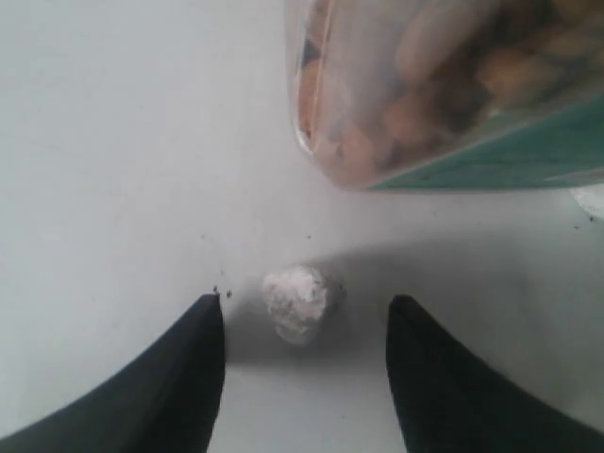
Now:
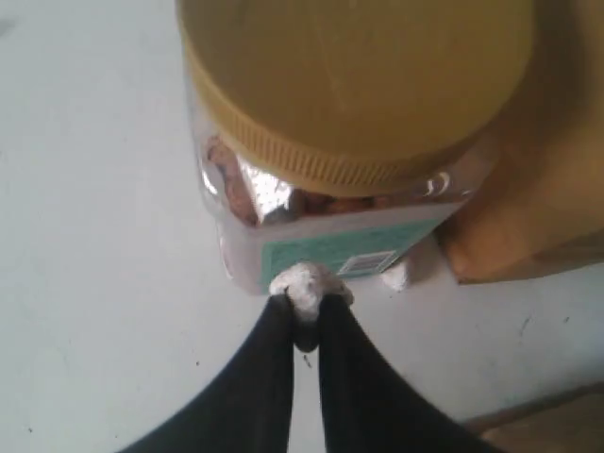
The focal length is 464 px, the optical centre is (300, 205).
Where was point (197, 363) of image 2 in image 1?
[223, 286]
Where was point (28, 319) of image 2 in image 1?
out of view
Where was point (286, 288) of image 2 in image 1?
moved
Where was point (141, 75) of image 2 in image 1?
out of view
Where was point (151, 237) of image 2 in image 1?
[152, 35]
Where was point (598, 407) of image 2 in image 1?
out of view
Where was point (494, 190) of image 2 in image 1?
out of view
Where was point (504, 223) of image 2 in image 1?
out of view
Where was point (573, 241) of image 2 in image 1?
out of view
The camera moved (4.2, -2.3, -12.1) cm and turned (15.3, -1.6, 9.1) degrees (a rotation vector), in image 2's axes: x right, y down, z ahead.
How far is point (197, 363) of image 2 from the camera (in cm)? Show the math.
Same point in image 1: (223, 286)
Lens distortion: small
Corrected for the turn = (223, 286) rotated by (-15.3, 1.6, -9.1) degrees = (255, 434)
Disparity in y = 434 - 363 = 71 px
Pixels from centre = 434 - 205 = 229 px
Depth = (focal length * move down - pixels from centre * move ahead) / disparity = (464 * (-2.3) - 229 * (-12.1)) / 71 = (-1067.2 - (-2770.9)) / 71 = 1703.7 / 71 = 24.0 cm
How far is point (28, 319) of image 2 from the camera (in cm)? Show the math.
Same point in image 1: out of view, so can't triangulate
Depth by eye: about 24.3 cm
